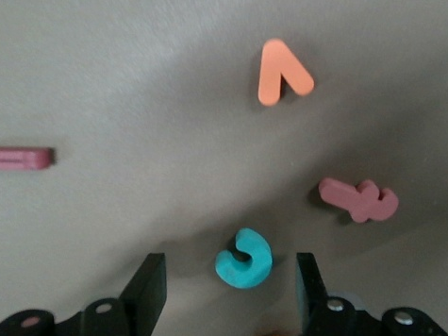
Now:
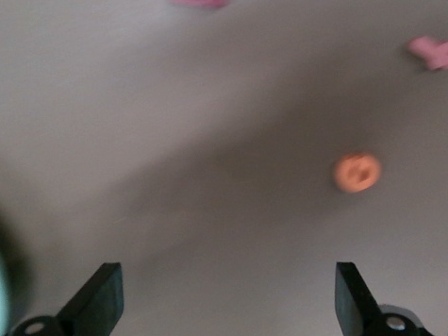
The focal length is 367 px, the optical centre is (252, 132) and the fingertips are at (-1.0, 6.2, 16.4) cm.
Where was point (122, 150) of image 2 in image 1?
out of view
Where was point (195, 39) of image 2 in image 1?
[19, 206]
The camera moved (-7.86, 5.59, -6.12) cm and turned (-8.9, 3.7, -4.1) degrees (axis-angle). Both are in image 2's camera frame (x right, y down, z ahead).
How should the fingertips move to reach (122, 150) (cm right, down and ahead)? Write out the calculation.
In image 1: out of view, so can't triangulate
Depth ≈ 23.5 cm
Right of the camera = (x − centre x) × depth / focal length = (122 − 252) × 23.5 / 367 = -8.3 cm
Down from the camera = (y − centre y) × depth / focal length = (150 − 132) × 23.5 / 367 = 1.2 cm
Offset = (right, down, depth) − fingertips = (-8.3, 1.2, 23.5) − (-1.0, 6.2, 16.4) = (-7.3, -5.0, 7.1) cm
Between the fingers? no
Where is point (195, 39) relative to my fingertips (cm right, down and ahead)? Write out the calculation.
In image 1: (19, 206)
Lens distortion: small
With the camera's turn undone = (19, 206) rotated by (8.9, -3.7, 4.1) degrees = (-14, 132)
Shift in x = -14 − 195 = -209 px
Pixels from centre = -14 − 252 = -266 px
Depth = (focal length × move right − pixels from centre × move ahead) / shift = (367 × (-7.86) − (-266) × (-6.12)) / (-209) = (-2884.62 − 1627.92) / (-209) = -4512.54 / (-209) = 21.6 cm
Right of the camera = (x − centre x) × depth / focal length = (195 − 252) × 21.6 / 367 = -3.4 cm
Down from the camera = (y − centre y) × depth / focal length = (39 − 132) × 21.6 / 367 = -5.5 cm
Offset = (right, down, depth) − fingertips = (-3.4, -5.5, 21.6) − (-1.0, 6.2, 16.4) = (-2.4, -11.7, 5.2) cm
Between the fingers? no
